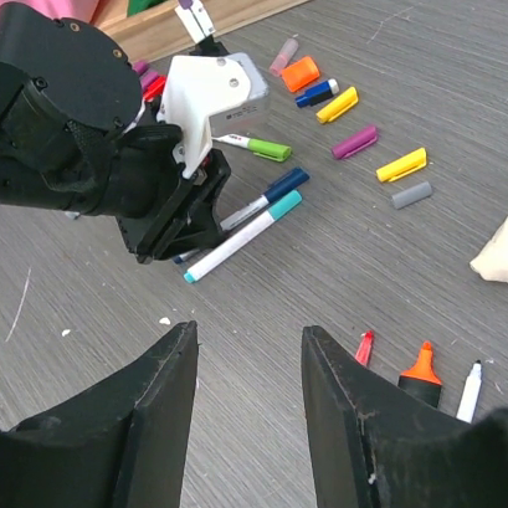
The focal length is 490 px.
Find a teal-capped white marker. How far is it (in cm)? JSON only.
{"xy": [291, 201], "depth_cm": 41.8}
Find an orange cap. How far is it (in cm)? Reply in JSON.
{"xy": [299, 72], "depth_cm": 46.4}
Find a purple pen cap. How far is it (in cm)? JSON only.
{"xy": [363, 139], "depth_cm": 41.7}
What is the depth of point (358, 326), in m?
0.37
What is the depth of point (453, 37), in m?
0.43
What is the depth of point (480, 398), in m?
0.32
